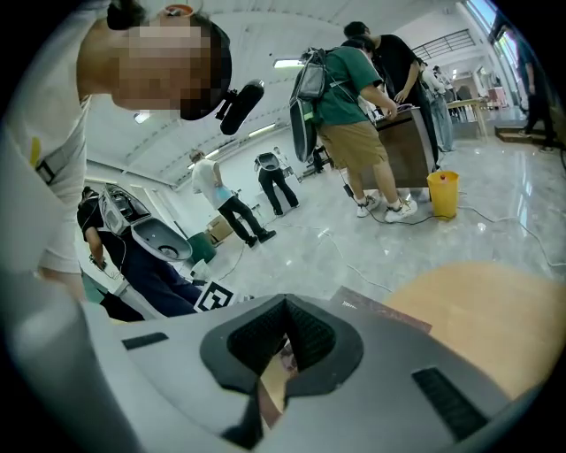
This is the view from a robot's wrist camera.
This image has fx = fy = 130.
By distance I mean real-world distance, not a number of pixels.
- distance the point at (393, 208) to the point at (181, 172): 587.2 cm.
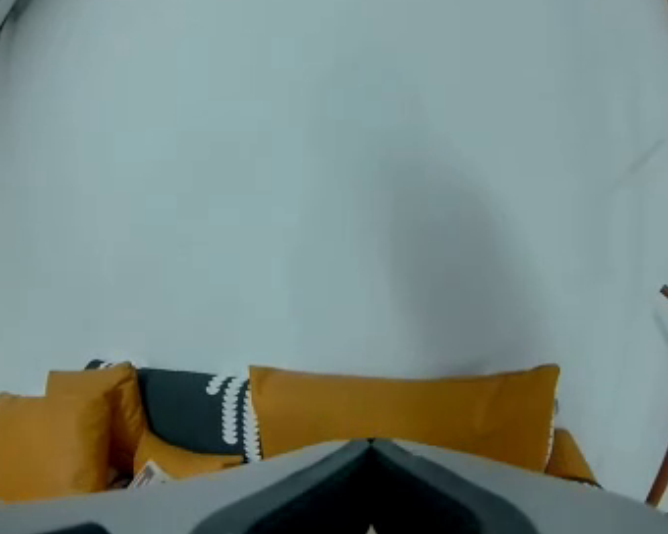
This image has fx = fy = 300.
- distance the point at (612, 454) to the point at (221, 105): 126.5 cm.
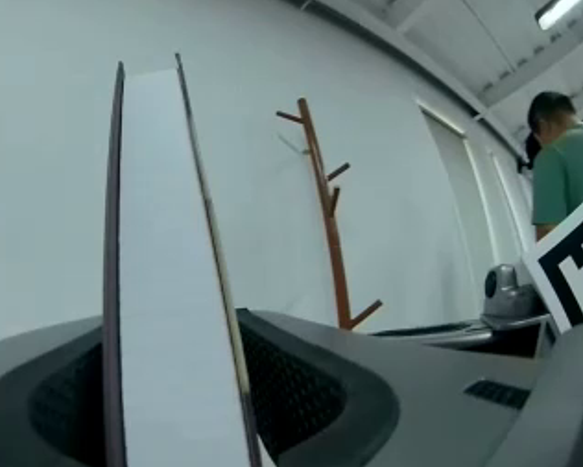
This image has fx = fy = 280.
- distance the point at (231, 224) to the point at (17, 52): 85.1 cm.
